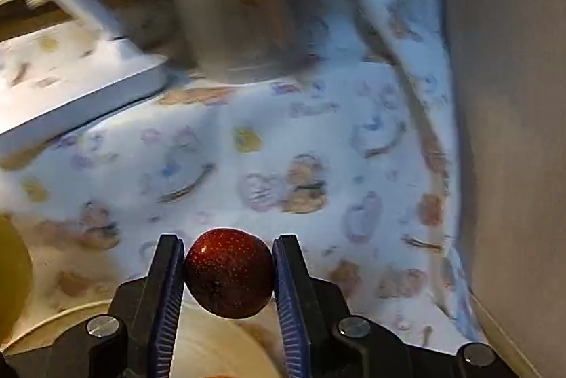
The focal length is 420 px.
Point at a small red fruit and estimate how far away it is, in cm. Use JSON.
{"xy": [229, 265], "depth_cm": 11.0}
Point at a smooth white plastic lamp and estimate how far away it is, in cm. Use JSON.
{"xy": [7, 121], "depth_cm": 21.1}
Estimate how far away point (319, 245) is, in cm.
24.9
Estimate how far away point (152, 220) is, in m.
0.254
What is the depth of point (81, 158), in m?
0.231
